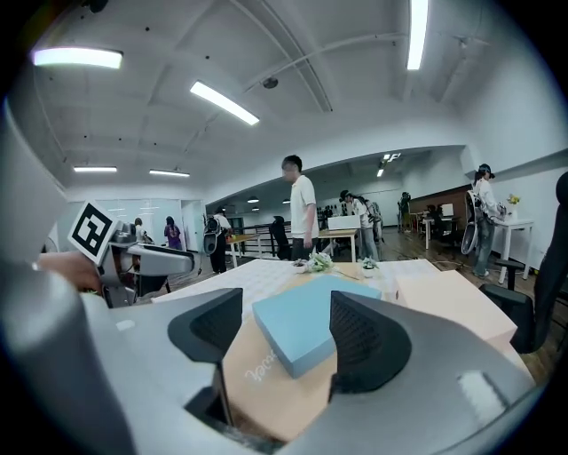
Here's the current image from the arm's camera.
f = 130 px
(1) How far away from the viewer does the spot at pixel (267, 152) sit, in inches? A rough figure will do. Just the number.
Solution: 128
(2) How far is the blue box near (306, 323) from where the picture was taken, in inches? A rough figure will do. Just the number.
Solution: 10
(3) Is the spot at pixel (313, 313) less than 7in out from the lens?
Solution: No.
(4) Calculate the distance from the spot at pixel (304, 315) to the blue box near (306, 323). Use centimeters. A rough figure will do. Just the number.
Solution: 3
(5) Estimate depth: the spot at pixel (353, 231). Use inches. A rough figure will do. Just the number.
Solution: 83
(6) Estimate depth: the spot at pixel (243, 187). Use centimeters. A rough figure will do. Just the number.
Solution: 382
